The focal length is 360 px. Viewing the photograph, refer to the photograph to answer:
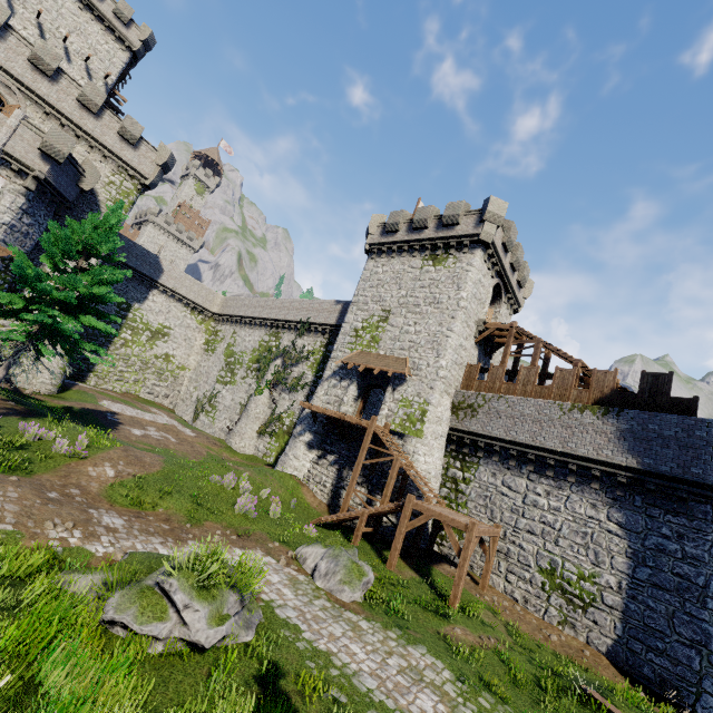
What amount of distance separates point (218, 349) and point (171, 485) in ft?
99.5

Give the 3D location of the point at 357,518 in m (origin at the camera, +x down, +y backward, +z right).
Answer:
(8.85, -19.45, 0.03)

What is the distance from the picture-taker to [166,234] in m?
73.8

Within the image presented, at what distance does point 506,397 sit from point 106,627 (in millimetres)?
19867

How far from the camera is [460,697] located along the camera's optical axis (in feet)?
28.8

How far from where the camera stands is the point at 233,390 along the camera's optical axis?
127 feet

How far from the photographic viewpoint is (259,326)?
40688 millimetres

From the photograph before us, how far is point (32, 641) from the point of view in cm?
498

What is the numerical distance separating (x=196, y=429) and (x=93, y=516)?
25101 millimetres

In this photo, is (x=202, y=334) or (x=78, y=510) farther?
(x=202, y=334)

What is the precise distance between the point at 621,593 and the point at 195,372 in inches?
1722

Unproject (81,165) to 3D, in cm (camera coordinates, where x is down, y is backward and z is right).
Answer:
(-1435, -2678, -2063)

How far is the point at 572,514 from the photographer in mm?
16703

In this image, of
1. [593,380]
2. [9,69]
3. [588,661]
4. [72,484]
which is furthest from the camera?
[9,69]

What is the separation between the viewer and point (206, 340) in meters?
46.0

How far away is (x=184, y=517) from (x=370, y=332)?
17.3 m

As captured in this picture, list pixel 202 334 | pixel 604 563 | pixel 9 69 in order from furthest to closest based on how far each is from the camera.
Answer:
pixel 202 334
pixel 9 69
pixel 604 563

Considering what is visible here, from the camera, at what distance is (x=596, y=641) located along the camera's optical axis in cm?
1436

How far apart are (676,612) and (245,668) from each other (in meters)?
15.5

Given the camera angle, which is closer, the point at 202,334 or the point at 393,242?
the point at 393,242

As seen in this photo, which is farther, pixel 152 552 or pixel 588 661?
pixel 588 661

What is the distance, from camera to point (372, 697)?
25.3ft

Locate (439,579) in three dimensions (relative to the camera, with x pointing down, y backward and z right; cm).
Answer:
(996, -1590, 370)
